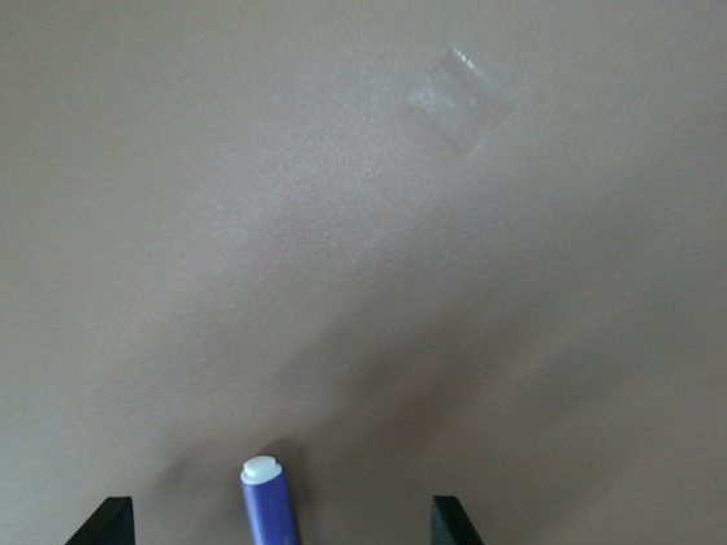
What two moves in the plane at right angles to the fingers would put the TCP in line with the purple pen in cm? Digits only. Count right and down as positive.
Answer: -0.3, +1.6
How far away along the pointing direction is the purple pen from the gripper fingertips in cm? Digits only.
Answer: 0.6
